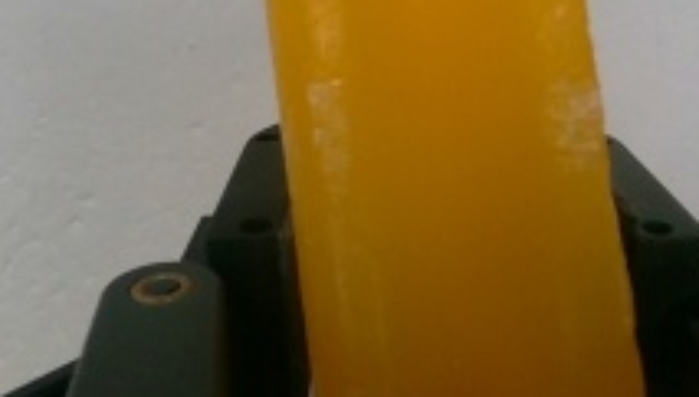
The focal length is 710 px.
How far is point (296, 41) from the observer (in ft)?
0.20

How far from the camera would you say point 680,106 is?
0.419ft

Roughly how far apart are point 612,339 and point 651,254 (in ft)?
0.06

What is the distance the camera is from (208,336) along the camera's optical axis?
0.07 meters

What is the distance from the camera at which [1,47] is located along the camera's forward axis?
0.13 meters

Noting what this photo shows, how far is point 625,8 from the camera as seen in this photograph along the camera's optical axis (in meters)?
0.13

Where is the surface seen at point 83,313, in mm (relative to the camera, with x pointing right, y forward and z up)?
(-48, 130, -21)

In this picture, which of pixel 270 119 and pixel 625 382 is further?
pixel 270 119

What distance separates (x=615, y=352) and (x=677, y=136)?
7.7 cm

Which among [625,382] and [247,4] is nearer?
[625,382]

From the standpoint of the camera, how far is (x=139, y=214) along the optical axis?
13.1cm

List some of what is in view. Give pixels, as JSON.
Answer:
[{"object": "orange block", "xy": [447, 211]}]

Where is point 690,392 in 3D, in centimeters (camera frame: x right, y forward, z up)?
(3.8, 7.7, -2.2)

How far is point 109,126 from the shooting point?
0.432 ft

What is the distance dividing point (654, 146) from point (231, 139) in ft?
0.25

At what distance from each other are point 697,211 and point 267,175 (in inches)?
3.14

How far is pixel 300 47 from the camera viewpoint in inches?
2.37

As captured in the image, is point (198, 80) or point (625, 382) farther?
point (198, 80)
